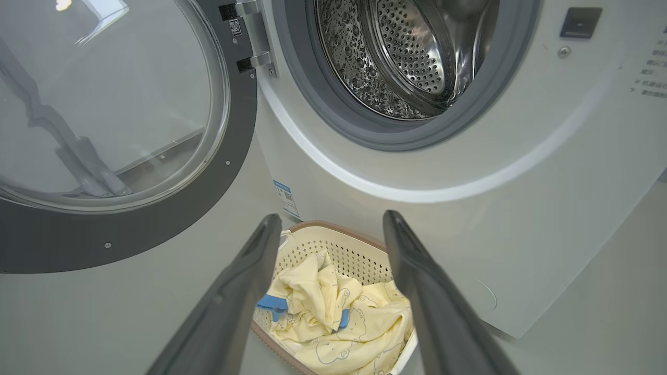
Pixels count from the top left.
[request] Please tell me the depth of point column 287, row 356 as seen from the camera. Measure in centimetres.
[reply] 32.6cm
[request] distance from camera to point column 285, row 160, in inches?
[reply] 21.7in
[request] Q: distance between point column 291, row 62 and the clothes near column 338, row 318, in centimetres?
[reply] 41.9cm
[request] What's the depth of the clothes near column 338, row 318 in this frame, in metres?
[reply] 0.421m
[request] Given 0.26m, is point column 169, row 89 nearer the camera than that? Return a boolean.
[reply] False
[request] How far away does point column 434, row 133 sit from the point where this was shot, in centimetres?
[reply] 31.5cm
